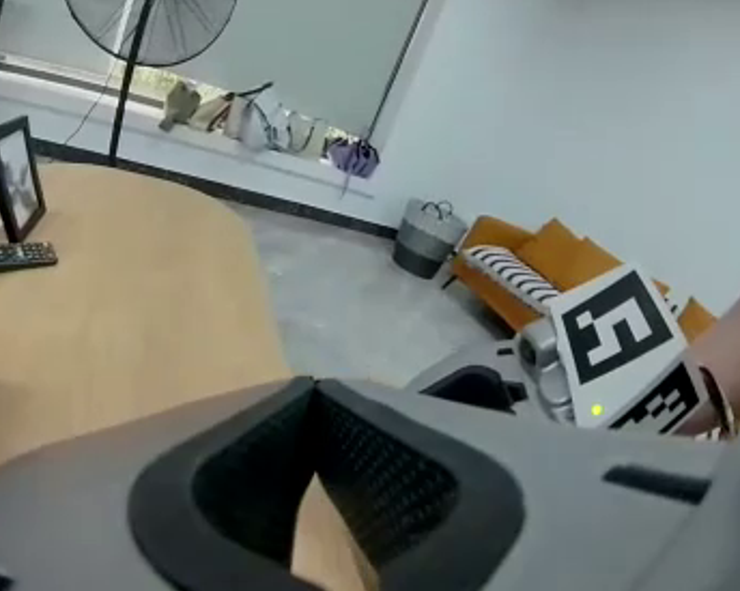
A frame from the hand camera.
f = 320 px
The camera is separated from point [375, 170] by 7.1ft.
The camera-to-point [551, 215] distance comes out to 7.3ft.
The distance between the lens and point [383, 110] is 6.8ft.
